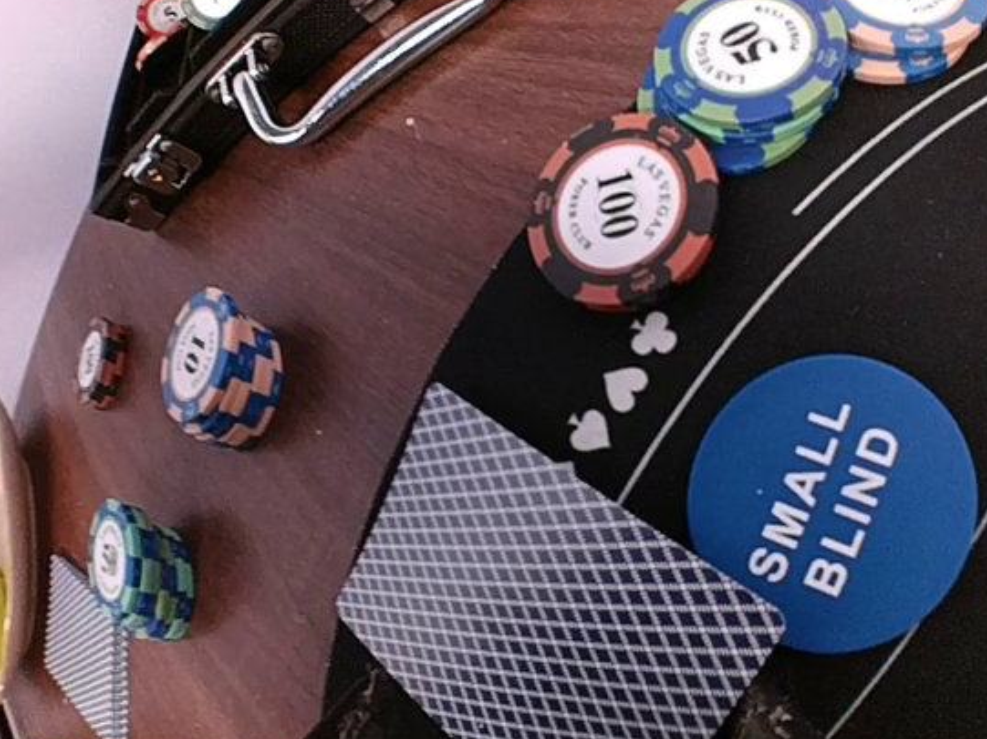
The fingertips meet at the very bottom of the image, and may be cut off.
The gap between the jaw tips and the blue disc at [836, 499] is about 5.6cm.
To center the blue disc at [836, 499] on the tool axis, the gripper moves 4.3cm right and 3.3cm up.
